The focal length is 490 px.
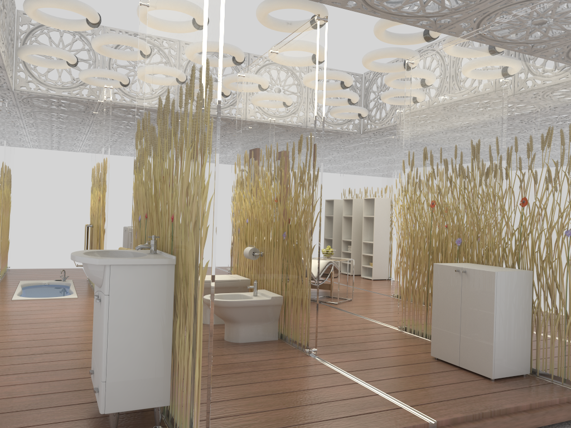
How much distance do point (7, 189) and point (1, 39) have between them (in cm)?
277

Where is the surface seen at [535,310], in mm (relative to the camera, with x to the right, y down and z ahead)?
(1721, 667, 3411)

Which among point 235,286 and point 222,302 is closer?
point 222,302

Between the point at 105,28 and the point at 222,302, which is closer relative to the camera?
the point at 222,302

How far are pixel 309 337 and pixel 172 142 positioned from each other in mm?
1965

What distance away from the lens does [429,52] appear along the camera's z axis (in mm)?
4470

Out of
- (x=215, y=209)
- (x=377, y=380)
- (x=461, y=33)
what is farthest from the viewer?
(x=461, y=33)

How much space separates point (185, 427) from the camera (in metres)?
2.07

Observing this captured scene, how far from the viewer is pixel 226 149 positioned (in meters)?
12.8

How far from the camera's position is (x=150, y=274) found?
2305 mm

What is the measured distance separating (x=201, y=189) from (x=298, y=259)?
201 centimetres

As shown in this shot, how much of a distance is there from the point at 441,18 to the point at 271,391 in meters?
3.34

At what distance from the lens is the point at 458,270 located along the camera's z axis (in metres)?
3.57

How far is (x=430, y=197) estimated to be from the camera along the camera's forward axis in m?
4.39

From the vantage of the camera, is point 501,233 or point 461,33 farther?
point 461,33

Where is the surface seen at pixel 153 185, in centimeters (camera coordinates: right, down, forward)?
(-78, -17, 293)

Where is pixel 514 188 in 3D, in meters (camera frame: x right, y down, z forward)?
(1.67, -0.19, 3.60)

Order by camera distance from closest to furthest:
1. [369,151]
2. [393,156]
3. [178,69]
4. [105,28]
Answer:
1. [178,69]
2. [105,28]
3. [393,156]
4. [369,151]

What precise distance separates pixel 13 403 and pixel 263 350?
5.78 ft

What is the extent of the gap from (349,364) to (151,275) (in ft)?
6.05

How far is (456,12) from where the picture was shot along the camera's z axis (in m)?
4.10

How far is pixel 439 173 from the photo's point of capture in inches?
169

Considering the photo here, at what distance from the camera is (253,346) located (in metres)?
3.97
